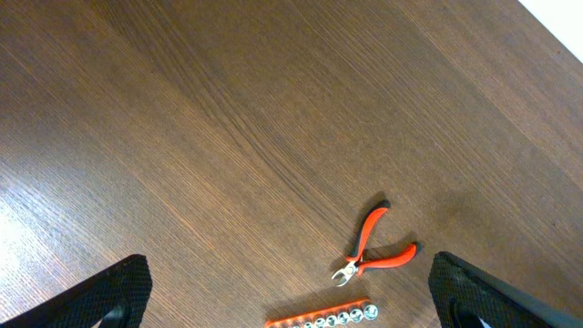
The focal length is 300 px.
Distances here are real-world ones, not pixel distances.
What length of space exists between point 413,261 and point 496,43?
32.2 centimetres

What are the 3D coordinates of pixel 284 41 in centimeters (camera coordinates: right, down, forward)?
(-1.0, -15.2, 36.4)

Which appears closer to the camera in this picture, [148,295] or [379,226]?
[148,295]

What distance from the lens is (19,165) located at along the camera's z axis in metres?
0.31

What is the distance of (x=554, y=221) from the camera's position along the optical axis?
15.11 inches

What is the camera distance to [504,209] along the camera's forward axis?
0.38 metres

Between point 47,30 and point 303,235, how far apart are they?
369 mm

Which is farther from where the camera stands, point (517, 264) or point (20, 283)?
point (517, 264)

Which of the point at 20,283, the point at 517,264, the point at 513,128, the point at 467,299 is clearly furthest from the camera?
the point at 513,128

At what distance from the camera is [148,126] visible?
33.0 cm

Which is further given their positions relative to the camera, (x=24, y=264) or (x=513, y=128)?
(x=513, y=128)

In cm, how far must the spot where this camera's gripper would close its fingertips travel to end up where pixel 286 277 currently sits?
25.2

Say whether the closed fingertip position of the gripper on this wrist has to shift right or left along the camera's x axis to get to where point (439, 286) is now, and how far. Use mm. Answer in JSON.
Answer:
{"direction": "right", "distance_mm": 46}

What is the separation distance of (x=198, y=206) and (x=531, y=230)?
0.42m

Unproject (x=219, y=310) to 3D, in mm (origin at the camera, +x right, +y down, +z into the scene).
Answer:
(-79, 157, 317)

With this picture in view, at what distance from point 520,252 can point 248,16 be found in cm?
45.3

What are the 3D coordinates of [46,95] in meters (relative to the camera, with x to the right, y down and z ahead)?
(-0.269, -0.076, 0.320)

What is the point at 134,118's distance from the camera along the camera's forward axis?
1.080 feet

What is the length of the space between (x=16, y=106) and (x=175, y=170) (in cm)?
18.1

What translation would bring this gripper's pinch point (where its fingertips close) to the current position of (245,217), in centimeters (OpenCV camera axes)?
(-5.2, 2.5, 23.7)

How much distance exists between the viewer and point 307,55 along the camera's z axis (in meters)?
0.37

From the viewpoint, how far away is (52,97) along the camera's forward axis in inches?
12.62

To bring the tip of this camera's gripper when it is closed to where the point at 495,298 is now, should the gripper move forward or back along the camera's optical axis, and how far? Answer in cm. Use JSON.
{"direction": "back", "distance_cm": 2.9}

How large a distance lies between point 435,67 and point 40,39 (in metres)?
0.47

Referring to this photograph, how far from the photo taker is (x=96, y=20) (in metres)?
0.34

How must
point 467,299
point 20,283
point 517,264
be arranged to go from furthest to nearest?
point 517,264, point 20,283, point 467,299

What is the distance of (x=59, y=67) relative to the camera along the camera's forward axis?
32.5cm
